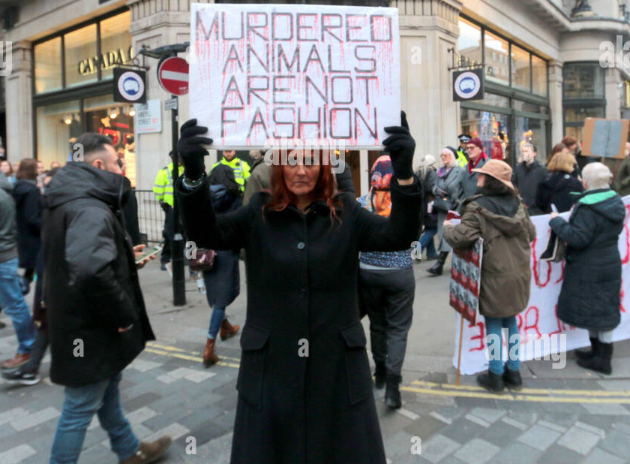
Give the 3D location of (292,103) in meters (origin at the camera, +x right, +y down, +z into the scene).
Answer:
(-0.11, -0.63, 2.22)

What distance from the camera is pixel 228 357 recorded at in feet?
16.3

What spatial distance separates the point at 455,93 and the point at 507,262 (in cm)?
789

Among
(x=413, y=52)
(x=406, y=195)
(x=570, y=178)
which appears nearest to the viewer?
(x=406, y=195)

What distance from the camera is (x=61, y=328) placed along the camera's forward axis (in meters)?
2.70

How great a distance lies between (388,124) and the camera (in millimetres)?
2254

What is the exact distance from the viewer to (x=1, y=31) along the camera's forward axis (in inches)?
603

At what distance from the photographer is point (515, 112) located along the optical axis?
16645 millimetres

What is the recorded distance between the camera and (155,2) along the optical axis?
10.2m

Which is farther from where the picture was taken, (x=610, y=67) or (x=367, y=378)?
(x=610, y=67)

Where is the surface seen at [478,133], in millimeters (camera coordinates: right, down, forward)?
(4876, -2975, 13786)

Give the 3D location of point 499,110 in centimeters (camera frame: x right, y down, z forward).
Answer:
(614, -407, 1533)

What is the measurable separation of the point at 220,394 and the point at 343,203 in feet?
8.57

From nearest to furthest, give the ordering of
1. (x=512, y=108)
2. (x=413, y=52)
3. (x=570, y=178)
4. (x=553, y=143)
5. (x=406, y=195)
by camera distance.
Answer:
1. (x=406, y=195)
2. (x=570, y=178)
3. (x=413, y=52)
4. (x=512, y=108)
5. (x=553, y=143)

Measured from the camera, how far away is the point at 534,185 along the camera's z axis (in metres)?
7.58

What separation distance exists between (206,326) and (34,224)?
91.5 inches

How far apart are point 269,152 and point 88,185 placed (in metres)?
1.31

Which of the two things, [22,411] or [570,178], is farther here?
[570,178]

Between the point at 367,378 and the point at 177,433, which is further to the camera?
the point at 177,433

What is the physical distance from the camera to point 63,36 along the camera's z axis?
533 inches

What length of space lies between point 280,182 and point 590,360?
4.05 m

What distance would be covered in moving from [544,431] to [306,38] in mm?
3288

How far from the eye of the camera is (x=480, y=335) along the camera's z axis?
178 inches
